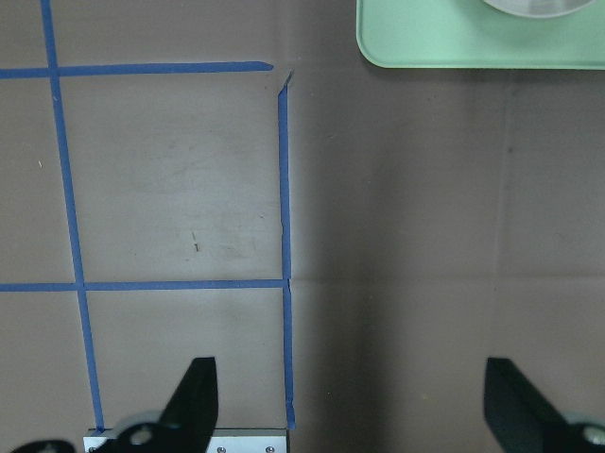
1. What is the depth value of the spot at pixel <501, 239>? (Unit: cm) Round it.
Approximately 50 centimetres.
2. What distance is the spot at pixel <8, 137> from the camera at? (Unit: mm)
473 millimetres from the camera.
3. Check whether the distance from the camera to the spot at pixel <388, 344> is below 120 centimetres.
yes
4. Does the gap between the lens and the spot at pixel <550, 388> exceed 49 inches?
no
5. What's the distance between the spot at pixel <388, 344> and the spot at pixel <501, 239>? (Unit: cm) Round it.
~18 centimetres
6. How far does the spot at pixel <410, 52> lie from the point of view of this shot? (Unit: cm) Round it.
About 45 centimetres.
